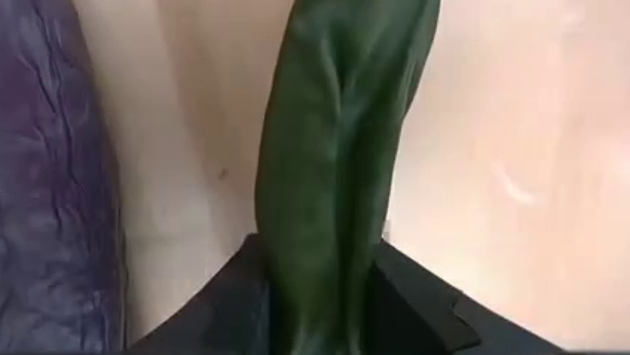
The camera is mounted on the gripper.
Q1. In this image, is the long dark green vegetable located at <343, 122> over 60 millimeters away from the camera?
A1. Yep

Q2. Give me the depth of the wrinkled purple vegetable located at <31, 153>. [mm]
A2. Roughly 97 millimeters from the viewpoint.

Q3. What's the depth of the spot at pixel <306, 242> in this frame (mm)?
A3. Around 88 millimeters.

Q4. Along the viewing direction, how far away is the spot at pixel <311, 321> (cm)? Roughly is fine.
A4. It's roughly 9 centimeters from the lens.

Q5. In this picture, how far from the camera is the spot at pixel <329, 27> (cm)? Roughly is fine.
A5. Approximately 9 centimeters.

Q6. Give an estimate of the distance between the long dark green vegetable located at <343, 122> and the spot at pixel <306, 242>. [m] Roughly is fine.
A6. Just about 0.02 meters.

